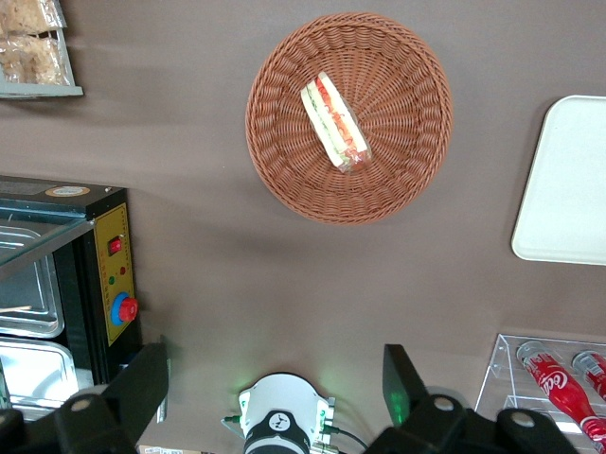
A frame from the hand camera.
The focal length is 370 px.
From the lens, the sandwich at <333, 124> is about 49cm away.
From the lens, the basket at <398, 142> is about 57cm away.
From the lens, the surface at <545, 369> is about 63cm away.
